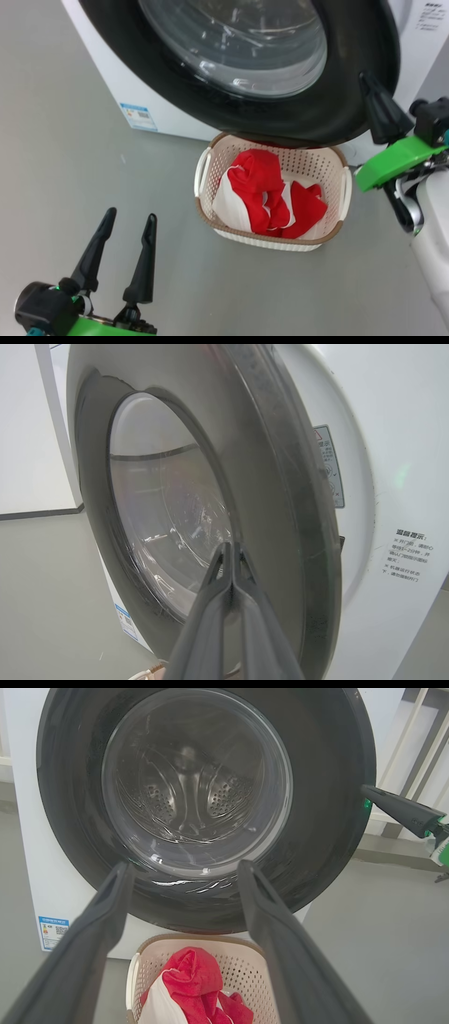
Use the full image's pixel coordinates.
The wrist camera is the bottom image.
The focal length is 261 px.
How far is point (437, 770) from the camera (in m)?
1.423
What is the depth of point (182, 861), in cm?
51.6
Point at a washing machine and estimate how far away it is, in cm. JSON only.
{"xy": [51, 895], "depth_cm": 54.9}
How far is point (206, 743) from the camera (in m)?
0.437
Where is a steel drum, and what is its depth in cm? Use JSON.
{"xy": [190, 795], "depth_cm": 49.0}
